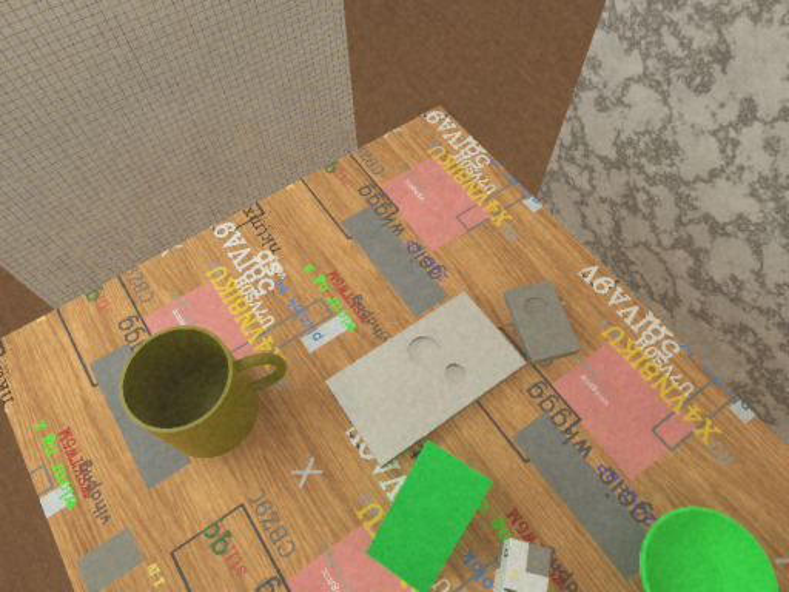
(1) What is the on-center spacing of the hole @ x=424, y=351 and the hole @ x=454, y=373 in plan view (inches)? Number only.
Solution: 1.4
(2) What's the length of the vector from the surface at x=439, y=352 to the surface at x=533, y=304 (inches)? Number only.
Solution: 4.2
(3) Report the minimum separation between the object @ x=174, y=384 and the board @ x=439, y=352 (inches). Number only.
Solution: 1.5
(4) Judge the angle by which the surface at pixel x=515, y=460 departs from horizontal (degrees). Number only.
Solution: 0
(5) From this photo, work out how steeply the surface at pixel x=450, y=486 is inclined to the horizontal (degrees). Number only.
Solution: 38
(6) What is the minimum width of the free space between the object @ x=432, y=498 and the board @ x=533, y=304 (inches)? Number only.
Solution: 5.0
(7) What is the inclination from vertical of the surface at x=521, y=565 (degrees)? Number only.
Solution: 90
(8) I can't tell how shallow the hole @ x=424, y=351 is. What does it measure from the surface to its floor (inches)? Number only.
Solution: 0.2
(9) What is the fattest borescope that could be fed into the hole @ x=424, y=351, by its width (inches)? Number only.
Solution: 1.2
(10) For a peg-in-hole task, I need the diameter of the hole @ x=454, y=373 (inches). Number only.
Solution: 0.8
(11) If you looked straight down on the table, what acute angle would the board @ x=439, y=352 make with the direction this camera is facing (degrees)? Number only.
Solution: 56
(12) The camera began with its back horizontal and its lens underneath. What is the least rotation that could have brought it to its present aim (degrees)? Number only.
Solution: 28
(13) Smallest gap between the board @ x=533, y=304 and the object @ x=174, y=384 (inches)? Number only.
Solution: 8.7
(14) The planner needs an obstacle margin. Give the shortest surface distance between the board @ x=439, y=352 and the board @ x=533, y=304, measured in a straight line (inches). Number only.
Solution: 0.2
